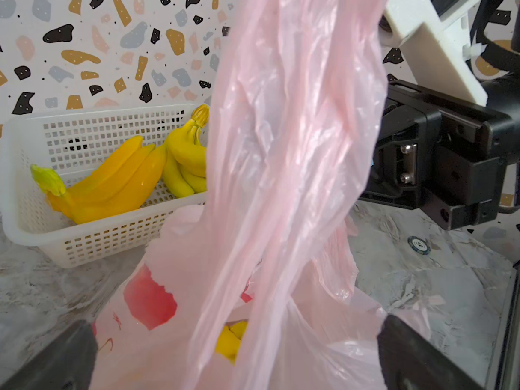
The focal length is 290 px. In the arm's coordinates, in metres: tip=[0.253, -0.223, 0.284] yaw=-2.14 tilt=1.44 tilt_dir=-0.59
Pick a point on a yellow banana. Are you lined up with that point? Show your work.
Yellow banana: at (179, 187)
Going straight down, the gripper lands: below the picture
Offset right in the picture: about -0.057 m
Offset up in the picture: about 0.345 m
Picture right, in the arm's axes = (cos(yaw), sin(yaw)) = (cos(-2.14), sin(-2.14)) = (-0.539, -0.842)
Picture up, in the arm's axes = (-sin(yaw), cos(yaw)) = (0.842, -0.539)
Move = offset right * picture right + offset up * picture up = -0.057 * (-0.539, -0.842) + 0.345 * (0.842, -0.539) = (0.321, -0.138) m
New position = tip + move = (0.253, -0.223) + (0.321, -0.138) = (0.574, -0.361) m
Distance to move = sqrt(0.321^2 + (-0.138)^2) = 0.349 m
Lined up (within 0.02 m)? 0.349 >= 0.02, so no
